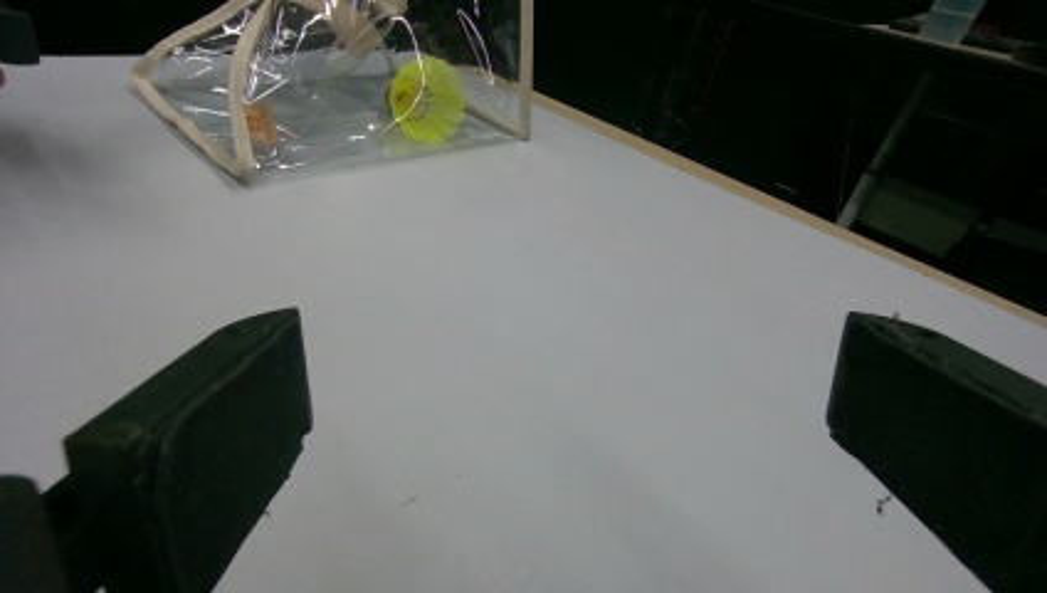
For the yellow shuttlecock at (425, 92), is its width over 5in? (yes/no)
No.
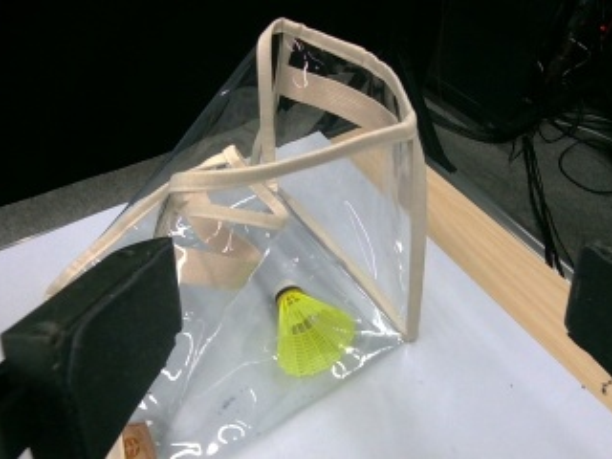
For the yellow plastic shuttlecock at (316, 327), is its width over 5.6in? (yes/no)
No.
